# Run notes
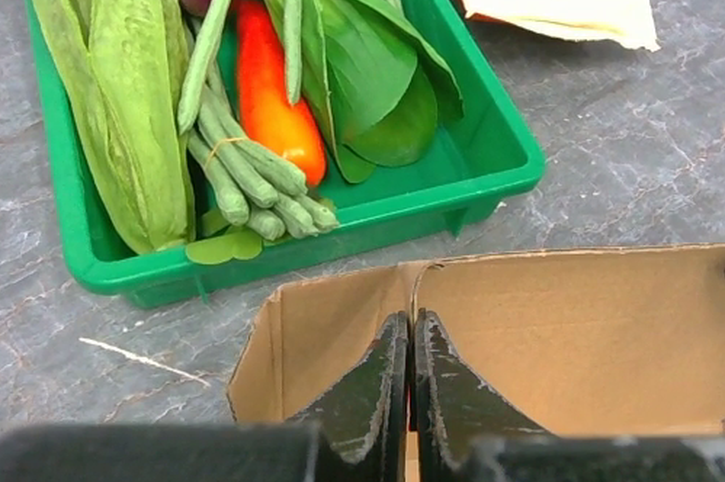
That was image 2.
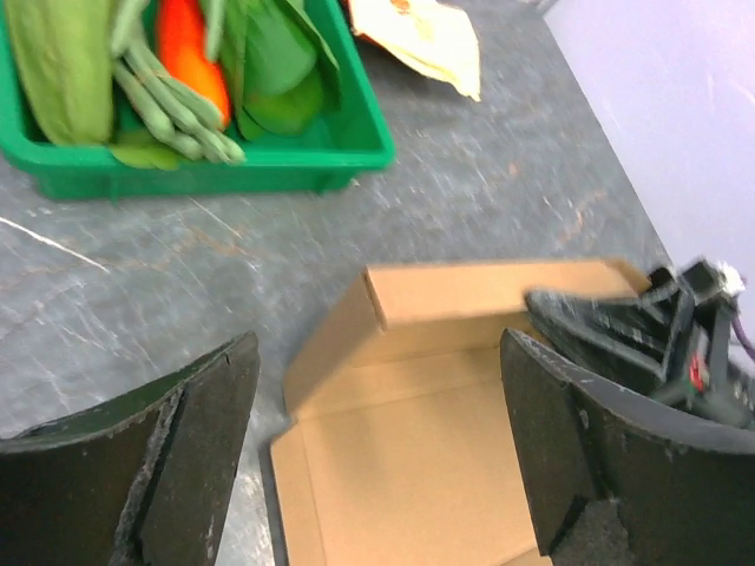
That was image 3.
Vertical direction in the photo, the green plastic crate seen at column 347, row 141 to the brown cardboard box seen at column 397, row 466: down.
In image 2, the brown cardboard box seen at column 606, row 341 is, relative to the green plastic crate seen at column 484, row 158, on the right.
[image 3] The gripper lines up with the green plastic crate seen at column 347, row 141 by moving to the left.
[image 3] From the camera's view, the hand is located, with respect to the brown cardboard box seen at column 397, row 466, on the left.
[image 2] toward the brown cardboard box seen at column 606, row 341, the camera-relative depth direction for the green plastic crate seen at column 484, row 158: closer
